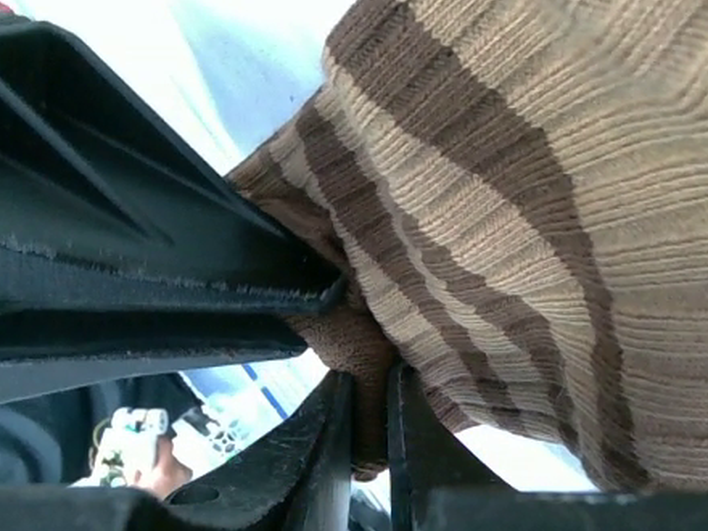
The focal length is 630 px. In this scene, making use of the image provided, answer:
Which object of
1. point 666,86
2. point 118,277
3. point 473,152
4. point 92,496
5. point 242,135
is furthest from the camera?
point 242,135

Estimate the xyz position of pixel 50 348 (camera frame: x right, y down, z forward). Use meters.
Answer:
(-0.056, 0.015, 0.119)

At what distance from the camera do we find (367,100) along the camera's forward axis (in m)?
0.090

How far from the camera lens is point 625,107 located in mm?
65

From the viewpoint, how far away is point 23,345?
117 mm

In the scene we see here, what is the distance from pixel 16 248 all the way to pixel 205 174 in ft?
0.141

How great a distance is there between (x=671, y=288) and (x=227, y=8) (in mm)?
99

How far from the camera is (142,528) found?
0.033 metres

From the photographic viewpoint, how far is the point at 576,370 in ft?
0.340

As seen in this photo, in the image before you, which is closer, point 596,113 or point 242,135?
point 596,113

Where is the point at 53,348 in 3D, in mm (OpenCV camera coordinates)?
(-55, 15, 119)

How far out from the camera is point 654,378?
3.44 inches

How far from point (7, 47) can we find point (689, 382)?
13.0 cm

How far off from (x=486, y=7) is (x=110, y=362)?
0.094 meters

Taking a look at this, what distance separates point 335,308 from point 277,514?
2.94 inches

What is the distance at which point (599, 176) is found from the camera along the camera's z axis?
2.93 inches

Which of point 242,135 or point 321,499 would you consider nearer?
point 321,499

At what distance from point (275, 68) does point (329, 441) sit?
0.242ft

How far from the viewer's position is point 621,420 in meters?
0.096

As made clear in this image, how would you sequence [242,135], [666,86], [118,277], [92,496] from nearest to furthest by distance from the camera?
[92,496]
[666,86]
[118,277]
[242,135]

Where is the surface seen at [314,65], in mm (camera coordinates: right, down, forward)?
(-7, -36, 115)

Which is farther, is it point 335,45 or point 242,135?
point 242,135

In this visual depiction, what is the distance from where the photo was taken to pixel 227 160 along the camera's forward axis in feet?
0.604
